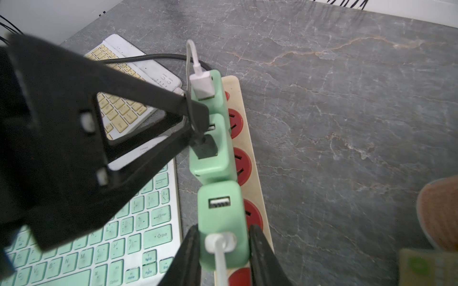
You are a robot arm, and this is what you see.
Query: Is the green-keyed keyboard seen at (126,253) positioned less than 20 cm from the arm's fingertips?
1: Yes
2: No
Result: 1
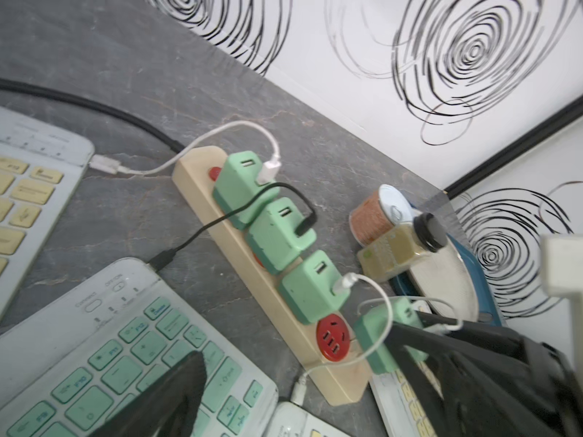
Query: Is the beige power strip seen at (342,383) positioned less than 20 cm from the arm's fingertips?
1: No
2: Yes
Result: 2
